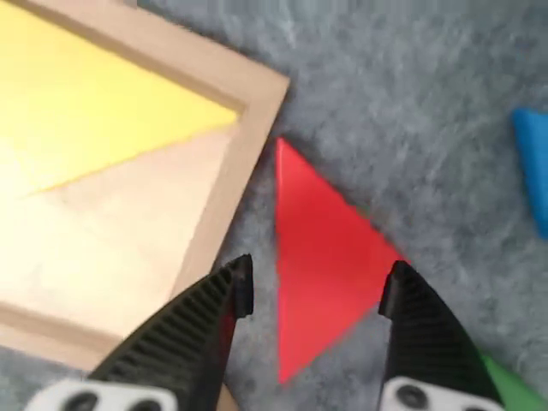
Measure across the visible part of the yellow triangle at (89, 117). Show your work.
Real size: about 4.4 cm
Endpoints: (57, 185), (119, 56)
Apparent size = sqrt((119 - 57)^2 + (185 - 56)^2) = 143 px
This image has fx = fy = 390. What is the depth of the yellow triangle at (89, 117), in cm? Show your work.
Depth = focal length * real size / apparent size = 390 * 4.4 / 143 = 12.0 cm
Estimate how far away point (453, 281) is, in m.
0.147
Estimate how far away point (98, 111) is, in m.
0.116
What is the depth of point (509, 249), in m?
0.144
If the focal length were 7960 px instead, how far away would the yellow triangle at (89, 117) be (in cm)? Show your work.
Depth = focal length * real size / apparent size = 7960 * 4.4 / 143 = 244.9 cm
